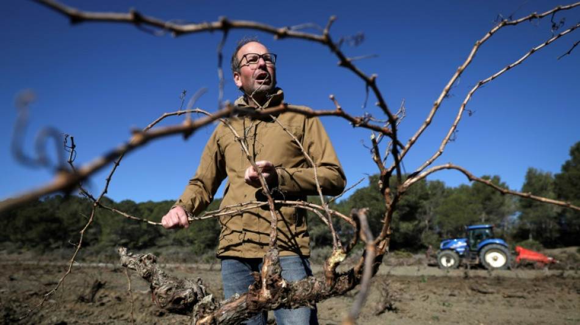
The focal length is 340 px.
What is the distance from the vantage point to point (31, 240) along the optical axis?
29000mm

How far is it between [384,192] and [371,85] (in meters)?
0.49

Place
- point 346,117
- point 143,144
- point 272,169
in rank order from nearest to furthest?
point 143,144
point 346,117
point 272,169

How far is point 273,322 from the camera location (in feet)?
16.6

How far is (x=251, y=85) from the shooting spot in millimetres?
2195

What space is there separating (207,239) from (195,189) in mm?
27343

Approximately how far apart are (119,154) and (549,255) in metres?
28.4

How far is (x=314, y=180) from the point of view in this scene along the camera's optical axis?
6.25 feet

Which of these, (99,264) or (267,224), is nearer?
(267,224)

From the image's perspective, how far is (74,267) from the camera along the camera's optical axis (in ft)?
47.8

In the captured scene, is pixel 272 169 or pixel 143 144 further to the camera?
pixel 272 169

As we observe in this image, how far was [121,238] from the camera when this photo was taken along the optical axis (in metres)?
30.5

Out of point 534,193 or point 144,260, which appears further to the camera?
point 534,193

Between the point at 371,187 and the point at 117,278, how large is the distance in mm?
26861

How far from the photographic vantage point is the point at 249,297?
1.60 meters

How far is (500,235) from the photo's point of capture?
44750mm

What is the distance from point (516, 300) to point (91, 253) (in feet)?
90.0

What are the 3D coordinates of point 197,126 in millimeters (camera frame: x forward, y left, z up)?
(663, 181, 70)

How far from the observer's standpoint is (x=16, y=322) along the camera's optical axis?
4719 mm

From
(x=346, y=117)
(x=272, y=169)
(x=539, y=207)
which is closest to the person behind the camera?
(x=346, y=117)

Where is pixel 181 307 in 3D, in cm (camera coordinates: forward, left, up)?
(177, 56, -75)

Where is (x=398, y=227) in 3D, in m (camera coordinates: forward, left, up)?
(32.28, -10.37, -6.21)

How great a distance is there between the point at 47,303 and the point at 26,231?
29.7 m
